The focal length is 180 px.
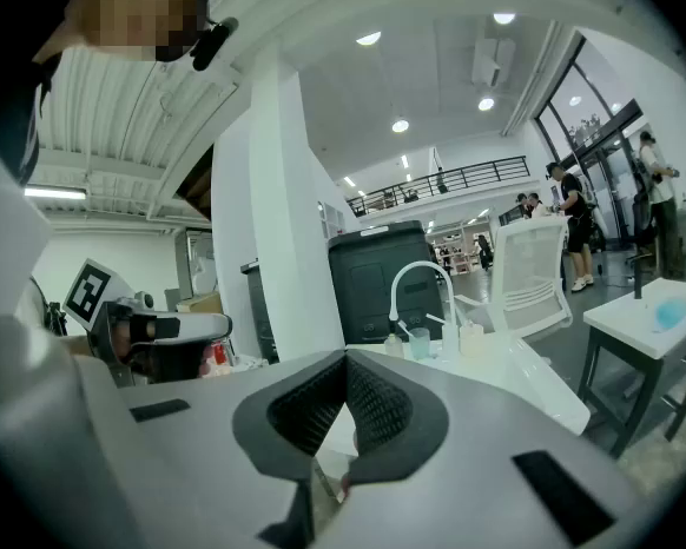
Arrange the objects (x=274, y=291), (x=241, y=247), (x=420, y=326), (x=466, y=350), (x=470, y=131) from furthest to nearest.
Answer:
(x=470, y=131), (x=241, y=247), (x=420, y=326), (x=274, y=291), (x=466, y=350)

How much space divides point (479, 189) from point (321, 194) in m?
5.066

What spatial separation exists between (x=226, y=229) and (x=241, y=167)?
537mm

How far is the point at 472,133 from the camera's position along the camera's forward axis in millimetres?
3959

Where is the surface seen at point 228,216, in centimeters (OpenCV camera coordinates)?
(-94.8, -46.9, 128.4)

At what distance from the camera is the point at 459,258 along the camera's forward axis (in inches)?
183.05

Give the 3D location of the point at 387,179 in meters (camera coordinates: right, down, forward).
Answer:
(1.533, -3.321, 5.635)

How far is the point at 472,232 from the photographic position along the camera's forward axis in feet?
15.946

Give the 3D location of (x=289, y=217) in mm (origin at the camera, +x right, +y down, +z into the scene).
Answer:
(-203, -214, 638)

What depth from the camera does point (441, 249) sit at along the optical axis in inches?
196.51

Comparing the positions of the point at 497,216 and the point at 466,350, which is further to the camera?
the point at 497,216

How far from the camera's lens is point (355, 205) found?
235.87 inches

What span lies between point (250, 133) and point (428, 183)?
19.622ft

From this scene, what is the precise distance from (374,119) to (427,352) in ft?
18.780

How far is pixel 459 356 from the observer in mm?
522

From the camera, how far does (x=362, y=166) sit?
18.397 ft

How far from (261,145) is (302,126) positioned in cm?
29.6

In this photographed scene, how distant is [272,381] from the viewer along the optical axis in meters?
0.068

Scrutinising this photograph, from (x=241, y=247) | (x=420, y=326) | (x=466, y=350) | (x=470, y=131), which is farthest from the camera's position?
(x=470, y=131)

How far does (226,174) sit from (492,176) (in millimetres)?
6686

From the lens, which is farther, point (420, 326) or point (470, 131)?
point (470, 131)

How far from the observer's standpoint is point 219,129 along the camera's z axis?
1.152 m

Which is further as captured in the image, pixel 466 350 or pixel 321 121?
pixel 321 121
